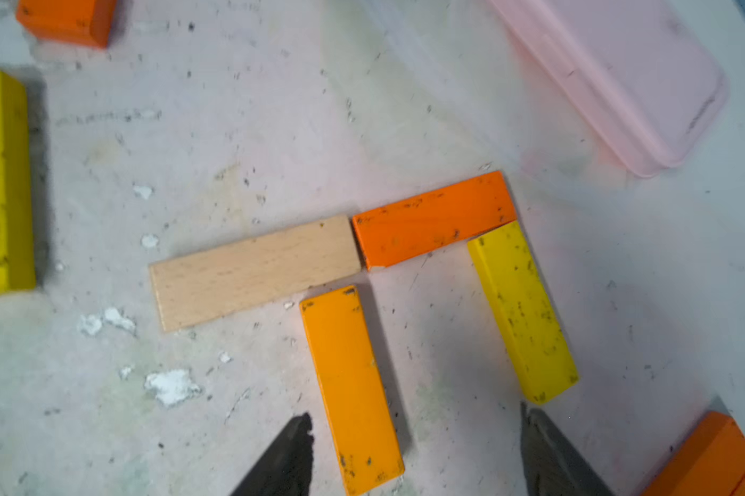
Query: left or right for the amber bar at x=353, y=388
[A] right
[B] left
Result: B
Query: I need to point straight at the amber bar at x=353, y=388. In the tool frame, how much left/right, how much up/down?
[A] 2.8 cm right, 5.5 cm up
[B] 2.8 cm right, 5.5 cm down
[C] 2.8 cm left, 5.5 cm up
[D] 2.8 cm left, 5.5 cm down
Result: D
